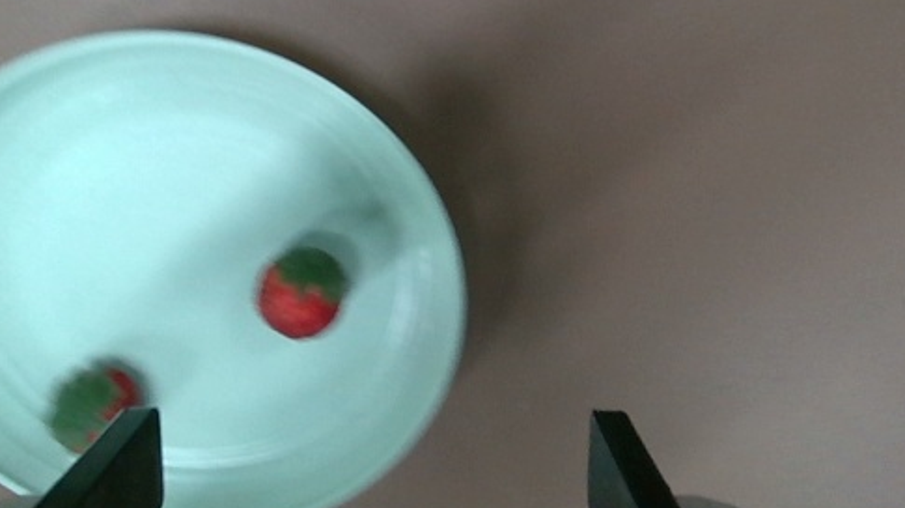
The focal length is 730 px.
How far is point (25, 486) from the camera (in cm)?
26.6
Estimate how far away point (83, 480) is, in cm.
11.9
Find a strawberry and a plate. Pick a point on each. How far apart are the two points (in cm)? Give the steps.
Strawberry: at (303, 284), depth: about 25.0 cm
Plate: at (92, 208), depth: about 25.9 cm
Difference across the image: about 8.2 cm
Depth difference = 25.9 - 25.0 = 0.9 cm
Distance = sqrt(difference across the image^2 + depth difference^2) = sqrt(8.2^2 + 0.9^2) = 8.2 cm
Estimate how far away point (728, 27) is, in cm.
26.1
